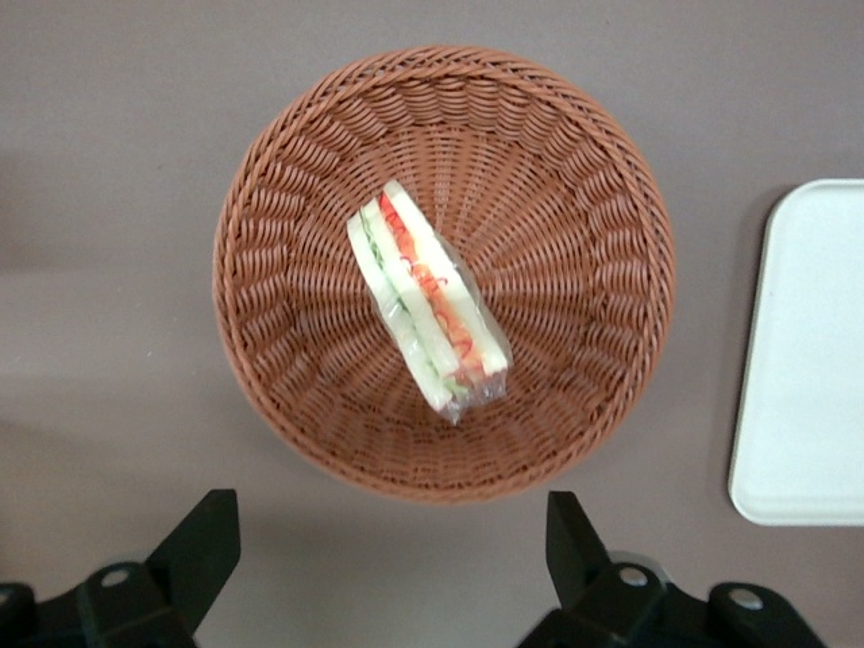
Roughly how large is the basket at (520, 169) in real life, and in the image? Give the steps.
Real size ≈ 28.7 cm
Opposite edges: (213, 275), (672, 275)
Size in pixels = 672 - 213 = 459 px
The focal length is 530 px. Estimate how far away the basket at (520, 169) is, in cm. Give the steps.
Distance from the camera = focal length · real size / size in pixels = 530 · 28.7 / 459 = 33.1 cm
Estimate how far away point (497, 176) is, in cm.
35.3
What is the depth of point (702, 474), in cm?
41.8
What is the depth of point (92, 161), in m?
0.37
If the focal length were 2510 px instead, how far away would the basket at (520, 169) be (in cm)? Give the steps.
Distance from the camera = focal length · real size / size in pixels = 2510 · 28.7 / 459 = 156.9 cm
